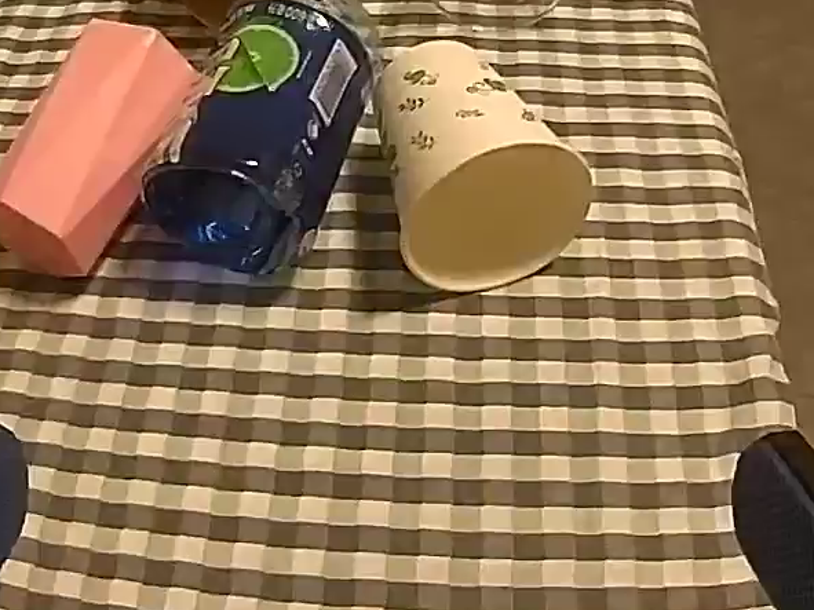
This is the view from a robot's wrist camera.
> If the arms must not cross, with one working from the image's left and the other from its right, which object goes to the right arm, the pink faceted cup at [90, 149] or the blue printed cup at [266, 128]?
the blue printed cup
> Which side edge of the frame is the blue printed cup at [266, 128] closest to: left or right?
left
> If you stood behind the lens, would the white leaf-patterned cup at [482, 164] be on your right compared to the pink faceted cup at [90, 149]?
yes
